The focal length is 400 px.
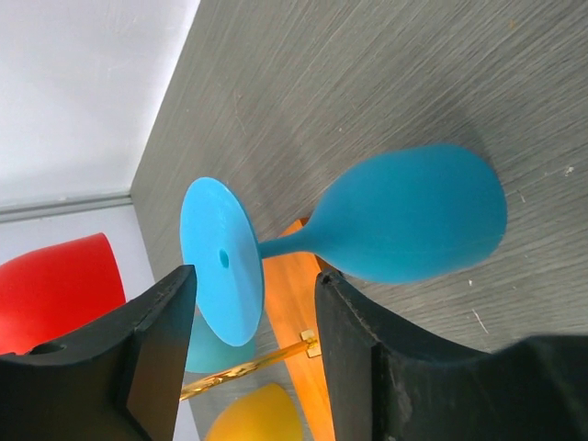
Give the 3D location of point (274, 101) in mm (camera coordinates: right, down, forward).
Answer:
(-21, -118, 396)

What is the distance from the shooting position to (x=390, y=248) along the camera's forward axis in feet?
0.611

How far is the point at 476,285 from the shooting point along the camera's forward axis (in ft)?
0.849

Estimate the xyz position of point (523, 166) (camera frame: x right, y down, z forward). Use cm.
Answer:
(12.4, -2.9, 22.5)

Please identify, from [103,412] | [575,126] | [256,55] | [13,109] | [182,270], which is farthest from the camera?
[13,109]

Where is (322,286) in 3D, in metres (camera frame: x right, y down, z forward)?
(0.009, 0.021, 0.130)

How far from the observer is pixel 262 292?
14.6 centimetres

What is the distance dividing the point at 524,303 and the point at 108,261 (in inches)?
10.29

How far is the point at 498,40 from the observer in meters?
0.224

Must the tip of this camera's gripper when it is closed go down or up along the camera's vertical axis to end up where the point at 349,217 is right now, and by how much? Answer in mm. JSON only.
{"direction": "up", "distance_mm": 21}

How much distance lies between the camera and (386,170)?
205 millimetres

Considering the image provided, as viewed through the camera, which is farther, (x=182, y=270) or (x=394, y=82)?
(x=394, y=82)

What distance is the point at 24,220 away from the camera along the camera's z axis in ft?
2.763

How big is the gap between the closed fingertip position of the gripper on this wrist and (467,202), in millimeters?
127

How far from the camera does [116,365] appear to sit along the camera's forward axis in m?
0.064

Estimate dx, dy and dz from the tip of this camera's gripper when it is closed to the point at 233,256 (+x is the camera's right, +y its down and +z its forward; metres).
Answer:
(-0.009, -0.005, 0.014)

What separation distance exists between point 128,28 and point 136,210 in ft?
1.564

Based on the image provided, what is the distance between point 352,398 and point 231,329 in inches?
3.52

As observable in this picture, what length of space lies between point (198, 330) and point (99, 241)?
0.252m

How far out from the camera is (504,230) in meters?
0.238

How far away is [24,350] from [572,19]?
1.144ft

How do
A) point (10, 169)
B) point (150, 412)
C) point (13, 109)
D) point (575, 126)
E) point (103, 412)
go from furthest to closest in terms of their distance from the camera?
point (10, 169) → point (13, 109) → point (575, 126) → point (150, 412) → point (103, 412)

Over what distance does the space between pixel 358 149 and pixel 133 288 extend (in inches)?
30.35

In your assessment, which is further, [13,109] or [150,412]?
[13,109]

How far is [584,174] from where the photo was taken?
20.4cm

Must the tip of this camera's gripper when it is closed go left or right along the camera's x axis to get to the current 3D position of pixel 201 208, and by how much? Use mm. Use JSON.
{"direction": "left", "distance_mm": 24}

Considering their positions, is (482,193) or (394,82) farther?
(394,82)
